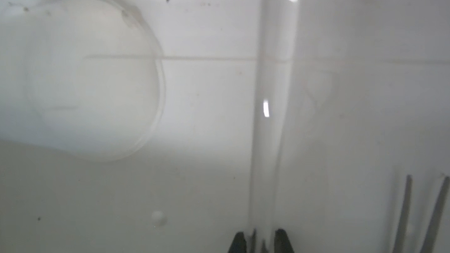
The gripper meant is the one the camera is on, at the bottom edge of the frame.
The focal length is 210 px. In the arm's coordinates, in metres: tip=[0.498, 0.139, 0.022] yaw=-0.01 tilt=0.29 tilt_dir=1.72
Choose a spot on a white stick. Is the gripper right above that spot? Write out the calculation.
White stick: pixel (267, 140)
Going straight down, the gripper lands at: (254, 240)
Error right in the picture ≈ 0.006 m
Error up in the picture ≈ 0.045 m
Picture right, in the arm's axes = (cos(yaw), sin(yaw)) = (cos(-0.01), sin(-0.01)) = (1.000, -0.010)
Picture up, in the arm's axes = (-sin(yaw), cos(yaw)) = (0.010, 1.000)
Move = error right × picture right + error up × picture up = 0.006 × (1.000, -0.010) + 0.045 × (0.010, 1.000) = (0.006, 0.045) m
Goal = tip + move = (0.498, 0.139) + (0.006, 0.045) = (0.504, 0.184) m
Distance to move = √(0.006² + 0.045²) = 0.045 m
Lined up (within 0.02 m)? 0.045 ≥ 0.02, so no
